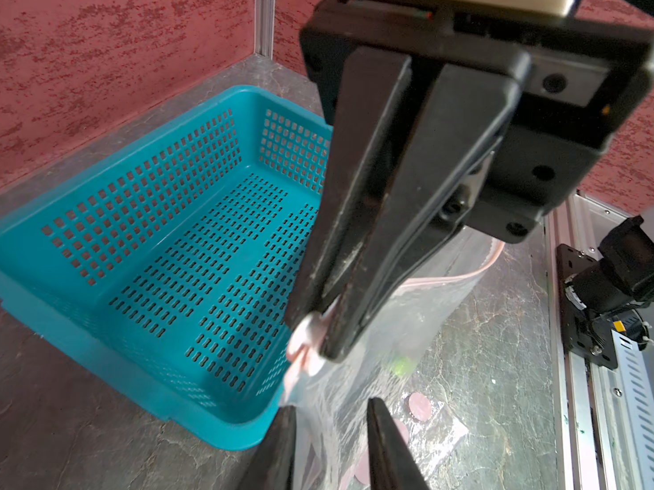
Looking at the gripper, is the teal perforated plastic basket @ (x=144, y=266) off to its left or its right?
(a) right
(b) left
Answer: (b)
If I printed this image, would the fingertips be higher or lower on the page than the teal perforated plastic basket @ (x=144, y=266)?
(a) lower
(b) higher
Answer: (a)
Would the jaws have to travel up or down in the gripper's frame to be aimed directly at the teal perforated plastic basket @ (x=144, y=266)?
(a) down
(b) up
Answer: (a)
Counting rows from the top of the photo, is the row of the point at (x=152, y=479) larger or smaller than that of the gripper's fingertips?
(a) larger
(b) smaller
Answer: (a)
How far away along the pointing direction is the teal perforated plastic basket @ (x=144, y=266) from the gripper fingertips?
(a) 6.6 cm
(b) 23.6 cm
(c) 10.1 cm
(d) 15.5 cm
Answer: (b)
